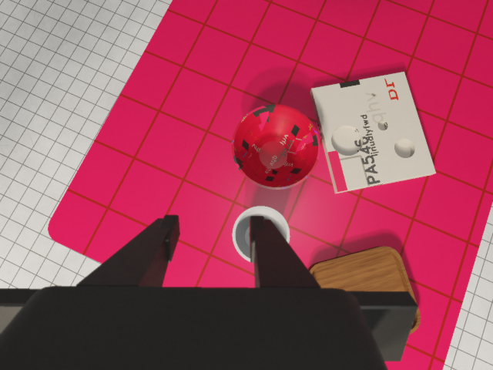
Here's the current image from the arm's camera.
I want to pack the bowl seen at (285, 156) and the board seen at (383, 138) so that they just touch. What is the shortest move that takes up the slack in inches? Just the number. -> 0.9
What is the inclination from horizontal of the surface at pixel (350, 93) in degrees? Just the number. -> 0
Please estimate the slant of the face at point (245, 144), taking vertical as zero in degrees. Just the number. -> 40
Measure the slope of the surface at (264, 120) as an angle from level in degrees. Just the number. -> 50
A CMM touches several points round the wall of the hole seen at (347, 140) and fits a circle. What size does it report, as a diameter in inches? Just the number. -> 1.3
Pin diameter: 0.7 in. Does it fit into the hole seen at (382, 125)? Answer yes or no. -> No.
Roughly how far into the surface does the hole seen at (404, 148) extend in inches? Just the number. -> 0.3
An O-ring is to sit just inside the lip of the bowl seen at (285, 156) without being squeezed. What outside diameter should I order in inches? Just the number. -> 3.2
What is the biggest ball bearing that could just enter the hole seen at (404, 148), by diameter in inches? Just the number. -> 0.8
